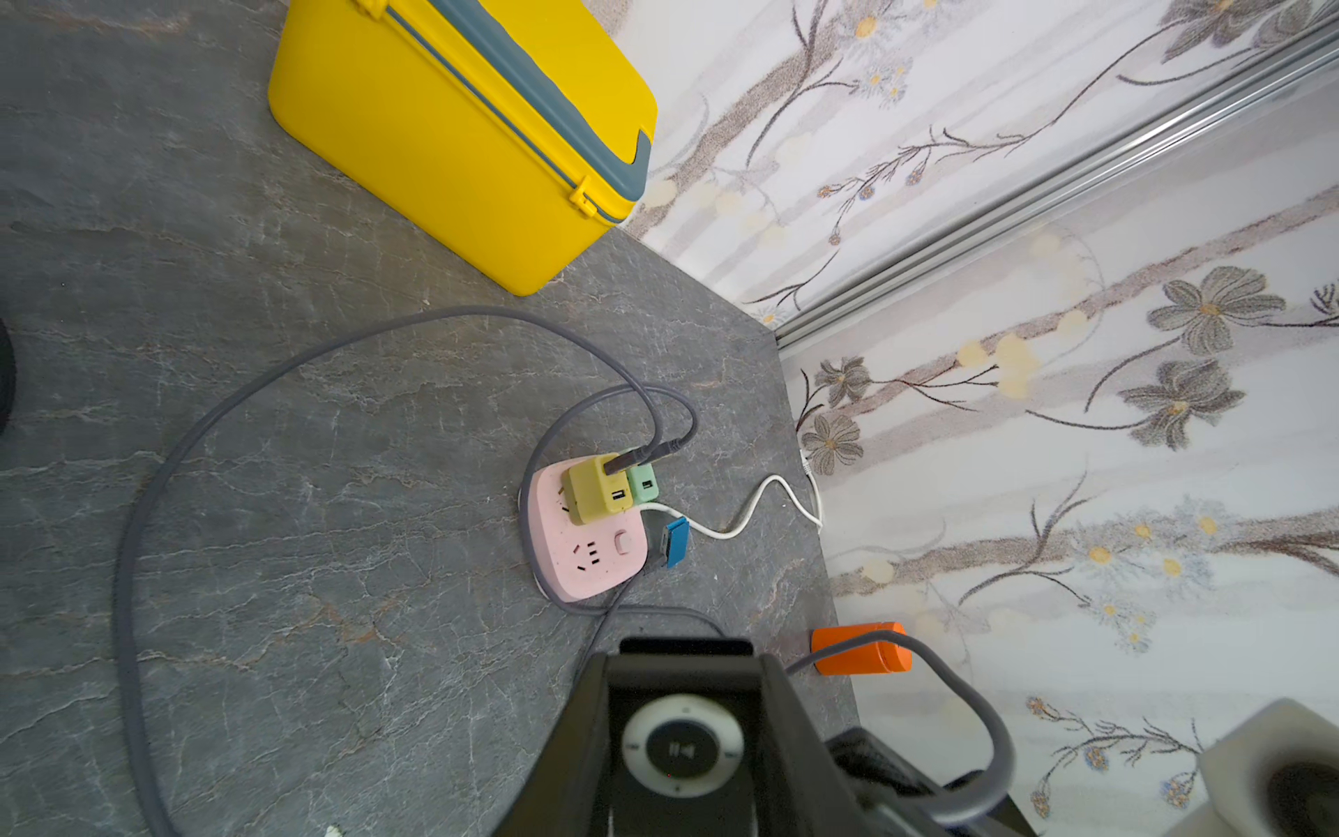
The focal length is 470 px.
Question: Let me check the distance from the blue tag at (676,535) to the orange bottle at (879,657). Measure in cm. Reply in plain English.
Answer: The Euclidean distance from the blue tag at (676,535) to the orange bottle at (879,657) measures 31.0 cm.

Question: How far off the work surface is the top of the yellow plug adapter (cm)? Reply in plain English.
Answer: Measured up from the work surface, the highest point of the yellow plug adapter is at 7.5 cm.

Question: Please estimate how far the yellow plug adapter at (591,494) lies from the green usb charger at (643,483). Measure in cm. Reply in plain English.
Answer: Straight-line distance, the yellow plug adapter at (591,494) to the green usb charger at (643,483): 4.5 cm.

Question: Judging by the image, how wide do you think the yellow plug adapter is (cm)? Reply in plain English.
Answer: Edge to edge, the yellow plug adapter spans 4.8 cm.

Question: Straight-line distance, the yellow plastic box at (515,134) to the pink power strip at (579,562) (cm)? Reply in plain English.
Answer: The 3D distance between the yellow plastic box at (515,134) and the pink power strip at (579,562) comes to 27.4 cm.

